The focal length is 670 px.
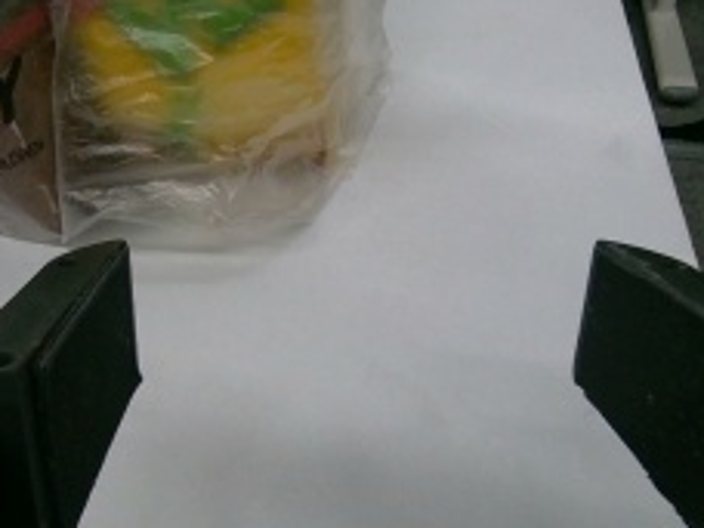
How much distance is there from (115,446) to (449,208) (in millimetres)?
109

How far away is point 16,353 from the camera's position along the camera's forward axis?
0.068 metres

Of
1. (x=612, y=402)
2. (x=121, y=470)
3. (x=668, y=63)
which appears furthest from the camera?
(x=668, y=63)

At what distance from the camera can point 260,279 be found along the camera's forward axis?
0.578 feet

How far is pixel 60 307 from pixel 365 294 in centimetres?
10.1

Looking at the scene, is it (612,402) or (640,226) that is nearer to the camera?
(612,402)

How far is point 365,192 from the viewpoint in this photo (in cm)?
20.0

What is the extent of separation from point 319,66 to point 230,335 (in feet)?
0.250

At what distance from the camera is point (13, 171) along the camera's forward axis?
0.554 ft

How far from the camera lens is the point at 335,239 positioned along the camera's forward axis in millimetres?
186

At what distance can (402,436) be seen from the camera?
0.143m

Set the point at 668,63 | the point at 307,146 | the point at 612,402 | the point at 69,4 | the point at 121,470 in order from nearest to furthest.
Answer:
1. the point at 612,402
2. the point at 121,470
3. the point at 69,4
4. the point at 307,146
5. the point at 668,63

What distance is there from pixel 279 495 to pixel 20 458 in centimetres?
7.5

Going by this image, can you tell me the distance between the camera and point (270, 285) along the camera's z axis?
174 millimetres

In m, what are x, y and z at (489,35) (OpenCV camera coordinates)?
(0.052, -0.088, 0.263)

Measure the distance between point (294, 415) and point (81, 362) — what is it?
75mm

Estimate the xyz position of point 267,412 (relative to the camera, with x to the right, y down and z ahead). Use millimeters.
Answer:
(-19, 33, 148)

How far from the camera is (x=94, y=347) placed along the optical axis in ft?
0.269

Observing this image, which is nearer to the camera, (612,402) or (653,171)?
(612,402)

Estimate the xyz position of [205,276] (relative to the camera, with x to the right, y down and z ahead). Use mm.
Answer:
(-39, 3, 177)

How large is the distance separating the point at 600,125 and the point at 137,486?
0.174m

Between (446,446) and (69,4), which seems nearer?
(446,446)

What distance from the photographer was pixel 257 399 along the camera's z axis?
0.150m
